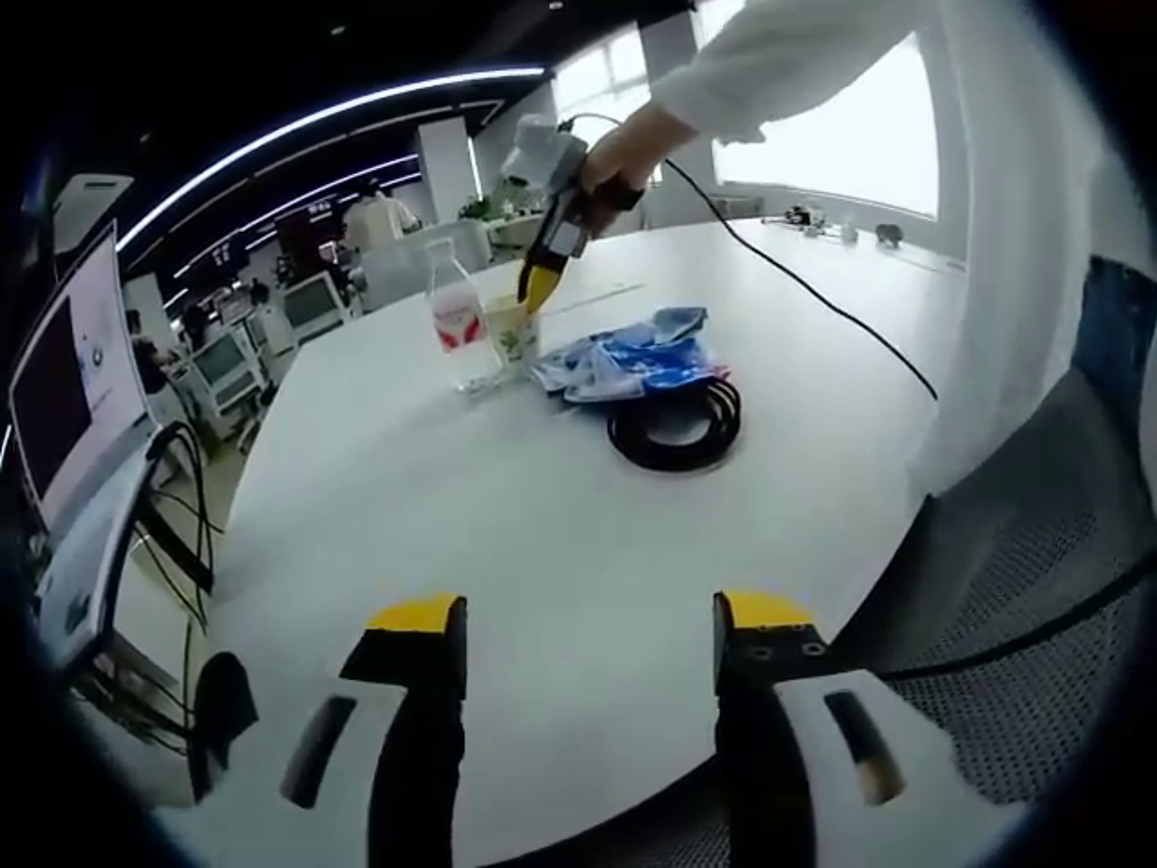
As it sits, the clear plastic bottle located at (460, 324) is 15.6 cm tall.
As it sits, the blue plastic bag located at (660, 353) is 6.7 cm tall.
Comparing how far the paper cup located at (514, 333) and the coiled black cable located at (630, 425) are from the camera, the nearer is the coiled black cable.
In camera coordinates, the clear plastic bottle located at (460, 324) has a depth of 36.6 cm.
